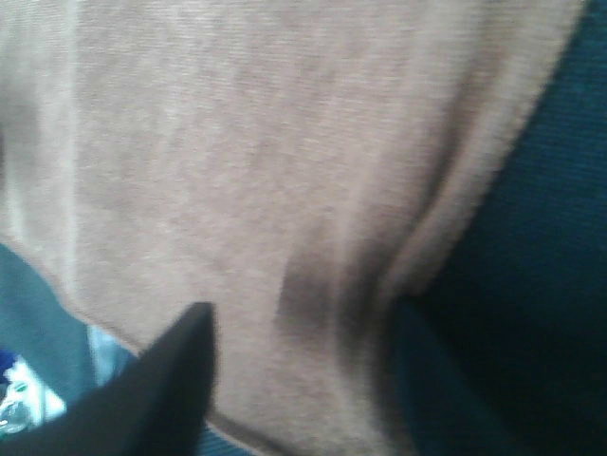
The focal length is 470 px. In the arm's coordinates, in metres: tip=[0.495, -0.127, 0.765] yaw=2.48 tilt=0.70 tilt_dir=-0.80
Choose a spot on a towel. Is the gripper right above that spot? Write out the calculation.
Towel: at (266, 161)
Where the gripper would land: (338, 313)
Gap right in the picture ≈ -0.029 m
Gap up in the picture ≈ 0.038 m
Picture right, in the arm's axes = (cos(yaw), sin(yaw)) = (cos(2.48), sin(2.48)) = (-0.789, 0.614)
Picture up, in the arm's axes = (-sin(yaw), cos(yaw)) = (-0.614, -0.789)
Move = gap right · picture right + gap up · picture up = -0.029 · (-0.789, 0.614) + 0.038 · (-0.614, -0.789) = (0.000, -0.048) m
Goal = tip + move = (0.495, -0.127) + (0.000, -0.048) = (0.495, -0.175) m
Length of the move = √(0.000² + (-0.048)²) = 0.048 m
Lined up (within 0.02 m)? 0.048 ≥ 0.02, so no
